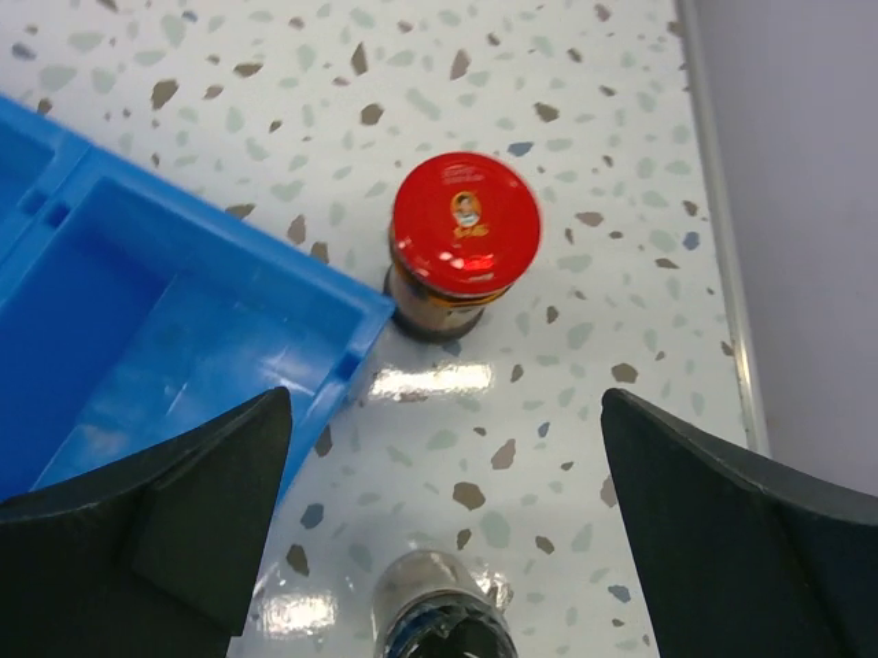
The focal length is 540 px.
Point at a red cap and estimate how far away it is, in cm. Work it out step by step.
Pixel: (464, 213)
Edge pixels: (393, 224), (539, 224)
Size in pixels = 539 - 393 = 146 px
Physical size ≈ 6.3 cm
Distance = focal length * physical size / size in pixels = 540 * 6.3 / 146 = 23.3 cm
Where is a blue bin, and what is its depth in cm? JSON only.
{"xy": [154, 311], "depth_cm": 33.0}
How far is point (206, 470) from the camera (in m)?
0.102
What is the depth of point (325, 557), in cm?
32.1
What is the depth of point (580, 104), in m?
0.412
